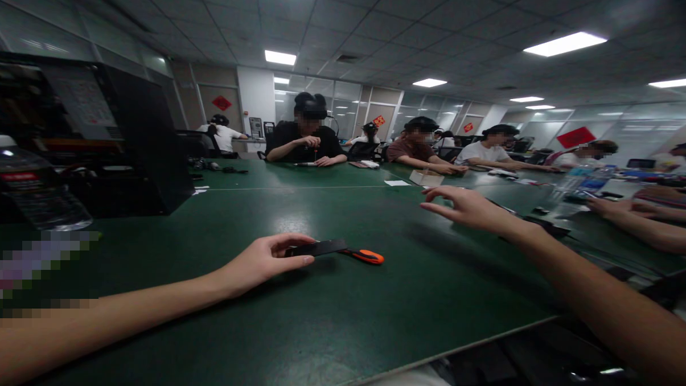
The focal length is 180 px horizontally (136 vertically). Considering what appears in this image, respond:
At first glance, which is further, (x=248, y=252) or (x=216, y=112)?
(x=216, y=112)

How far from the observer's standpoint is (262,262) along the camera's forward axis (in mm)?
216

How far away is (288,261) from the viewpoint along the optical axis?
0.231 m

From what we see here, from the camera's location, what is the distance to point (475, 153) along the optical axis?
2.109 metres

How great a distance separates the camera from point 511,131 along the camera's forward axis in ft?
5.781

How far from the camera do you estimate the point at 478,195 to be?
1.063ft

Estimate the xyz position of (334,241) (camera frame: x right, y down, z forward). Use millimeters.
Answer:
(-16, 108, 300)

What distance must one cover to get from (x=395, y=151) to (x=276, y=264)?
1.518 metres

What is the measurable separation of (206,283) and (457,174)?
1.435m

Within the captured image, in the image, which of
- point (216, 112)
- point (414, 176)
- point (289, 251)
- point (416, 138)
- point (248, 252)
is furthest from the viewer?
point (216, 112)

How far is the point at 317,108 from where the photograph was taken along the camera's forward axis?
1.010 metres

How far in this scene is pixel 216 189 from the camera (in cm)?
58.3

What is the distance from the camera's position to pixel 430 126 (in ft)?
4.747

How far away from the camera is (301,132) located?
1.086 meters

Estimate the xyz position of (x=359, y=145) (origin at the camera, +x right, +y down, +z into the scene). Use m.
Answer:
(0.258, -1.024, 2.954)

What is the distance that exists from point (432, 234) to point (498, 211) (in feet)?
0.571

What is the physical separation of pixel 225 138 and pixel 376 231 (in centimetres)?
264.1

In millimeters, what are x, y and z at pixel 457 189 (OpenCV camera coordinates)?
(207, -7, 350)

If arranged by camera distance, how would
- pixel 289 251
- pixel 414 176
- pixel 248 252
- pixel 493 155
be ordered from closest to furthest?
pixel 248 252
pixel 289 251
pixel 414 176
pixel 493 155

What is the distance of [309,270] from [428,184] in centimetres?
76.7

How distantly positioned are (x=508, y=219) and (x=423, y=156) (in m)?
1.484

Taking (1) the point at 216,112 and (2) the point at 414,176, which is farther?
(1) the point at 216,112
